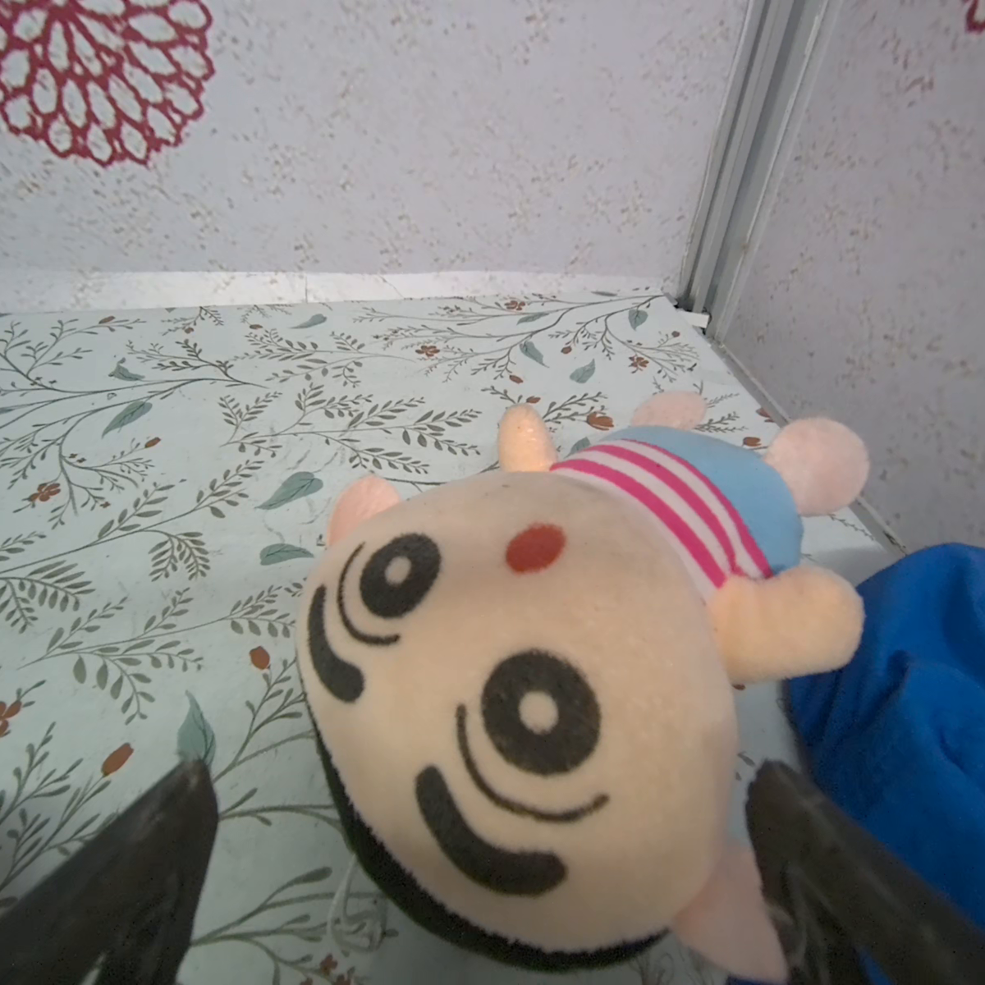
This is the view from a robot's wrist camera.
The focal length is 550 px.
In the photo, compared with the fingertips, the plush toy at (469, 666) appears higher.
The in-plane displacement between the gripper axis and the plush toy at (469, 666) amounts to 0.4 cm to the left and 0.7 cm up.
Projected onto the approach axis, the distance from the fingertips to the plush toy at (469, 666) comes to 2.2 cm.
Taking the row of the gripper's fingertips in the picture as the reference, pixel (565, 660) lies above it.
